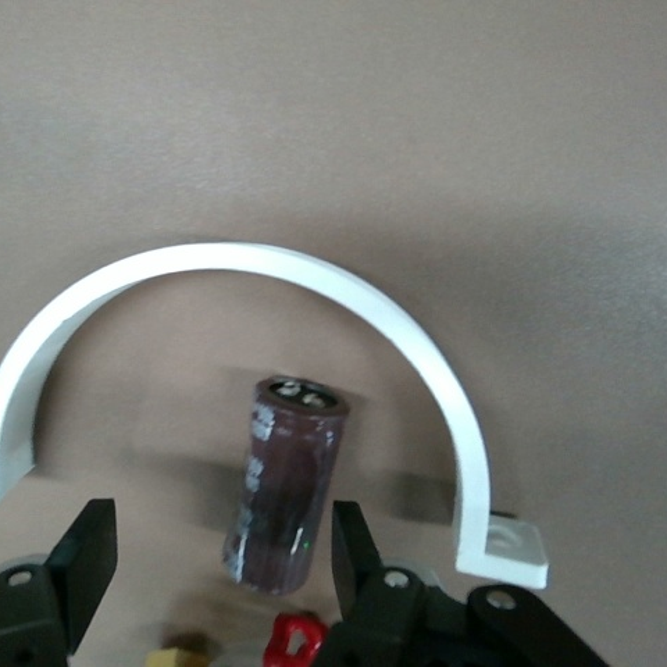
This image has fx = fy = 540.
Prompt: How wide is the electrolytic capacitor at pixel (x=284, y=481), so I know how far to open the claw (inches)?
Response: ~1.0 inches

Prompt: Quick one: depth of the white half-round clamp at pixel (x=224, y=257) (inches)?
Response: ~5.9 inches

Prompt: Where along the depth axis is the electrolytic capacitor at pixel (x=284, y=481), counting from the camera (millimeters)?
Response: ~155 millimeters

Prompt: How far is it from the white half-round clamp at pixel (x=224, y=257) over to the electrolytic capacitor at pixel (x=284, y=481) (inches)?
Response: ~2.6 inches

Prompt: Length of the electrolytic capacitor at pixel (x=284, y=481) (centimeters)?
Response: ~6.6 centimeters

